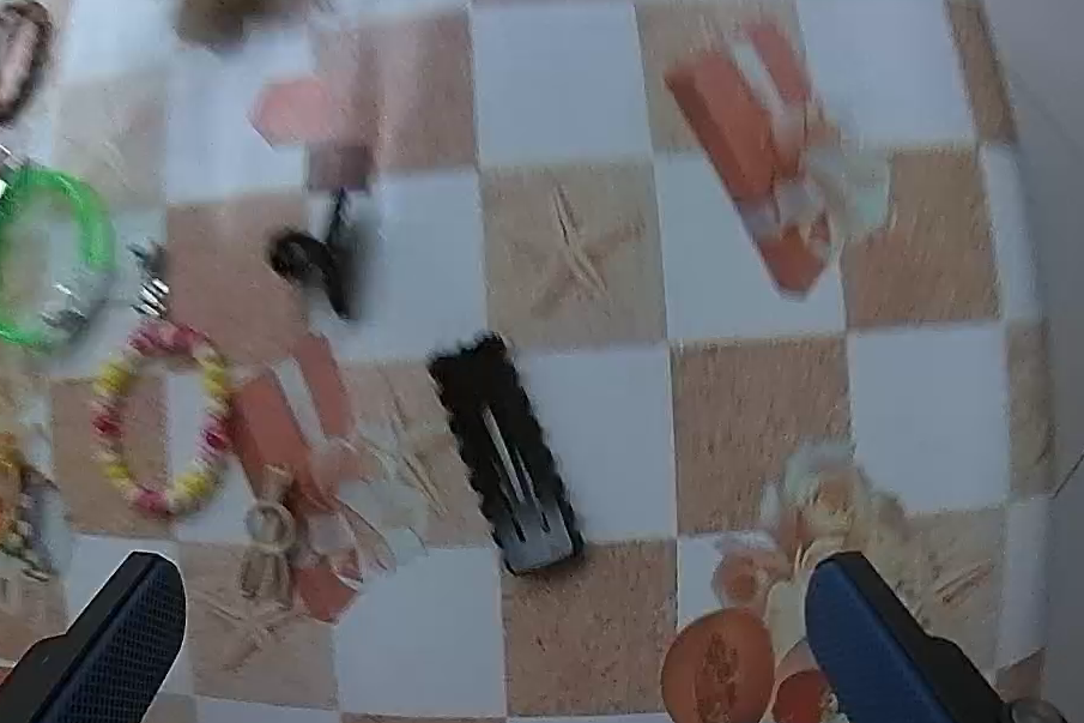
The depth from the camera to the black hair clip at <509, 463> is 0.251 metres.
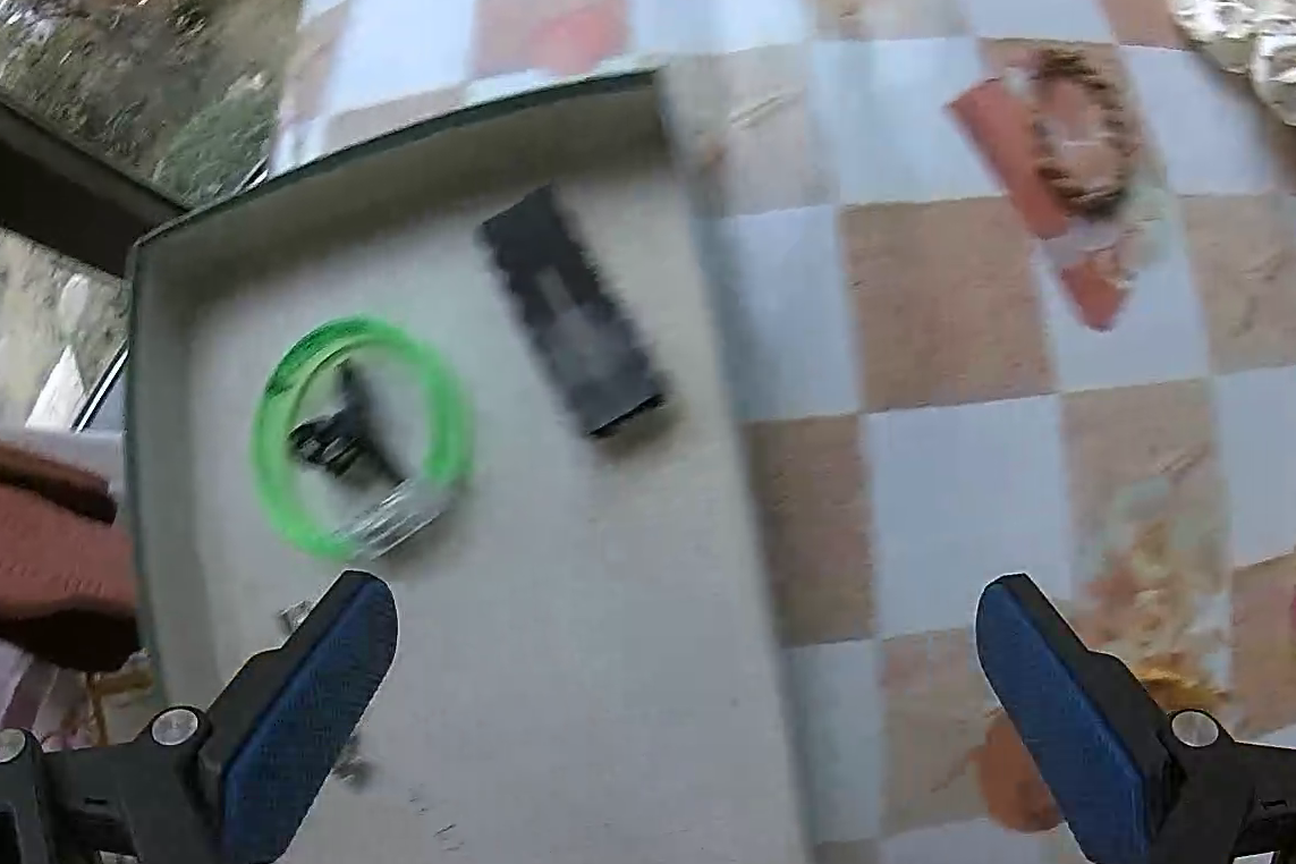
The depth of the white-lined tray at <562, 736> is 0.189 metres.
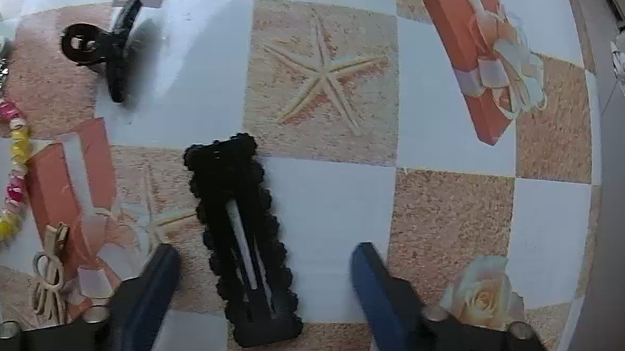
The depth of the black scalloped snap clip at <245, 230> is 0.118 metres.
